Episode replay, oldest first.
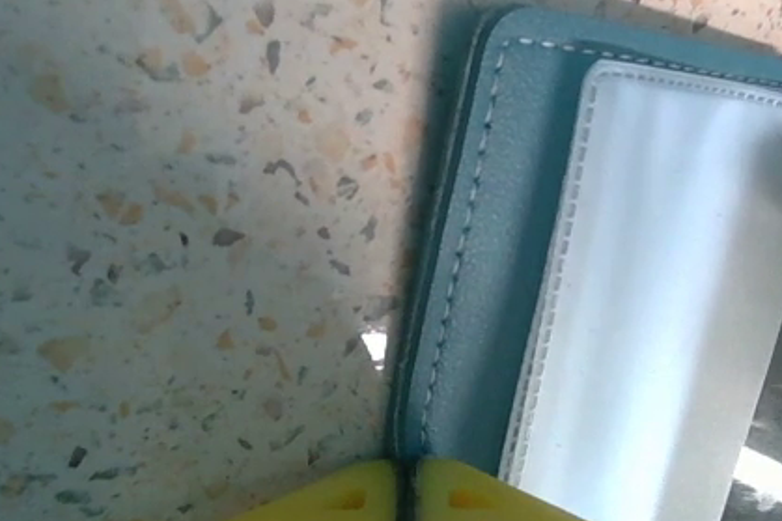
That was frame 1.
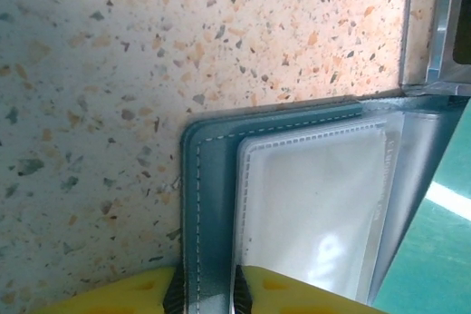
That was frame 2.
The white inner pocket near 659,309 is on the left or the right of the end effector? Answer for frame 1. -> Right.
